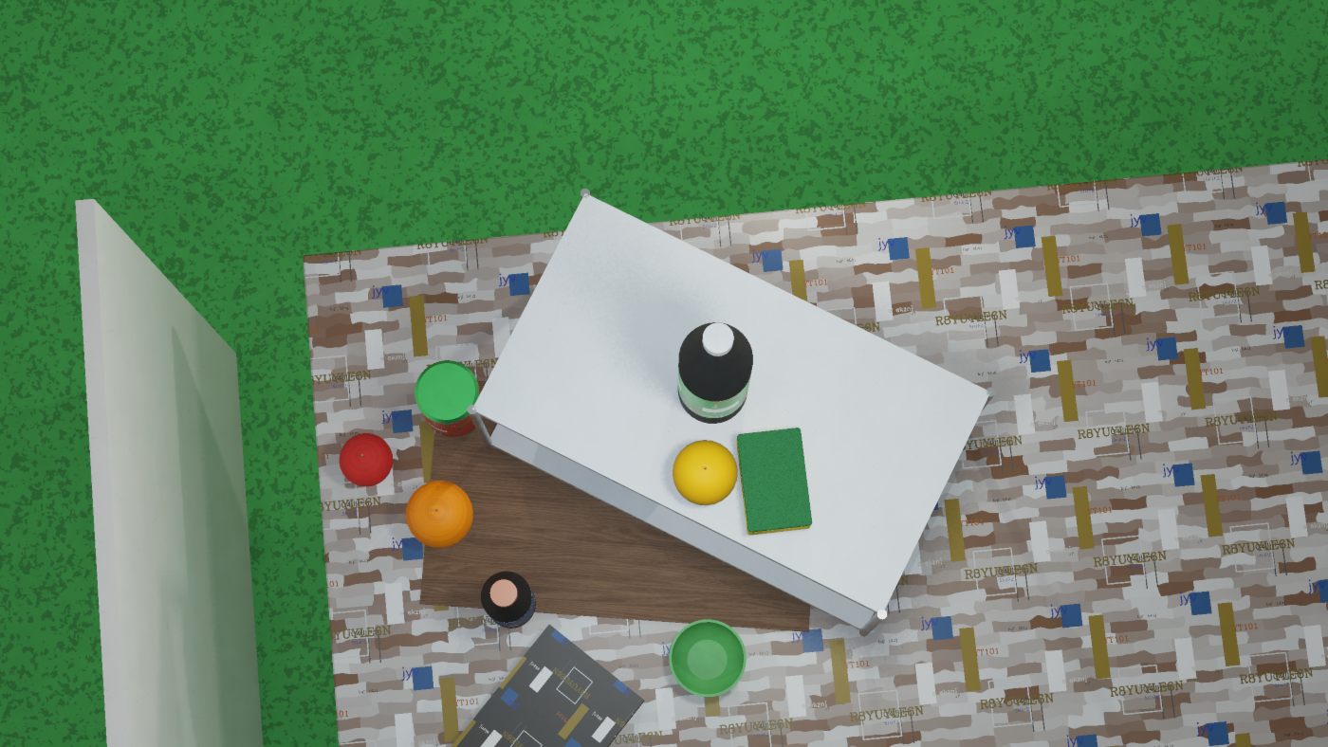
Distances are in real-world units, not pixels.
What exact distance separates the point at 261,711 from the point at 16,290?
27.88 inches

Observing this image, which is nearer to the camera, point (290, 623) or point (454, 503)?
point (454, 503)

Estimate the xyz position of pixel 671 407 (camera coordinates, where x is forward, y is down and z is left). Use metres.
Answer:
(2.783, 0.037, -0.008)

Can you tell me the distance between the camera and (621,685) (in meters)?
2.960

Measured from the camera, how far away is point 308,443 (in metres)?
3.666

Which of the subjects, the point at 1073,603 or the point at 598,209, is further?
the point at 1073,603

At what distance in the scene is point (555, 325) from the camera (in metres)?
2.799

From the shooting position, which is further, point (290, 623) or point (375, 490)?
point (290, 623)

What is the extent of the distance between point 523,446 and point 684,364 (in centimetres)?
48.2

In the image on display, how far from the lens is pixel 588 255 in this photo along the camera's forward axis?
9.226 feet

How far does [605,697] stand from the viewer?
295.7 centimetres

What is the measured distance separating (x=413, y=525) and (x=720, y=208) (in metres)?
0.943

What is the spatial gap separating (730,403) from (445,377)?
0.422 meters

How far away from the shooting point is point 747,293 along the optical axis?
9.201 ft

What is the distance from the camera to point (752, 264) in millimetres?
3079

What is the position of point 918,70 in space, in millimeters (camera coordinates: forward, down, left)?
(3760, -444, -373)

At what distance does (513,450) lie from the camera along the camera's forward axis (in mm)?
3024
